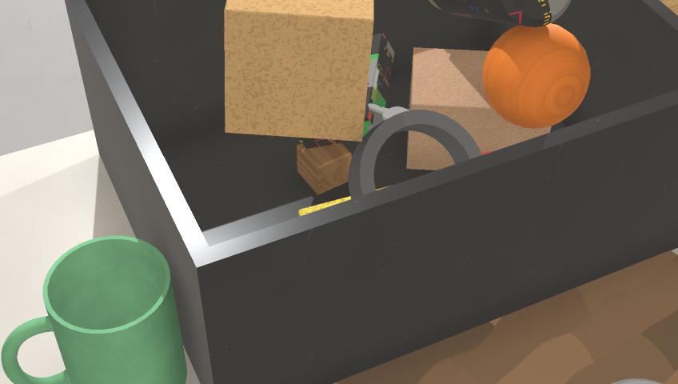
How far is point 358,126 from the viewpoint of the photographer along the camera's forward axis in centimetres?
69.5

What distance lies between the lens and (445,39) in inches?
37.27

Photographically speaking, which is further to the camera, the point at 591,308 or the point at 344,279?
the point at 591,308

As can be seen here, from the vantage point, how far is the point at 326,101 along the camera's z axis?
2.239 feet

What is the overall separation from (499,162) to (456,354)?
17.2 centimetres

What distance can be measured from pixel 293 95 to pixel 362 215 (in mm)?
126

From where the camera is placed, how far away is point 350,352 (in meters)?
0.689

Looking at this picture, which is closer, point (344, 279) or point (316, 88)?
point (344, 279)

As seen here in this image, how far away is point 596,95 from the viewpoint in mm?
836

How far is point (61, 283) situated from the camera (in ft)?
2.149

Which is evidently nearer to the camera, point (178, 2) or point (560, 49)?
point (560, 49)

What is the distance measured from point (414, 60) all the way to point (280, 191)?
0.158 metres

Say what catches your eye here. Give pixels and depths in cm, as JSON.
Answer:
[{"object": "block", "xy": [324, 166], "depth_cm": 81.2}]

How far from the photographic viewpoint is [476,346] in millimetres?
729

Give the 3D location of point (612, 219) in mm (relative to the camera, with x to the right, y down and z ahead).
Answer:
(198, 20, 724)

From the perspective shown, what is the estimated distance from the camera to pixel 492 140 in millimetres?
824

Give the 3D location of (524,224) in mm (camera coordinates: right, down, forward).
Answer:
(126, 22, 677)

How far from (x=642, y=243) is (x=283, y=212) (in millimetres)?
285
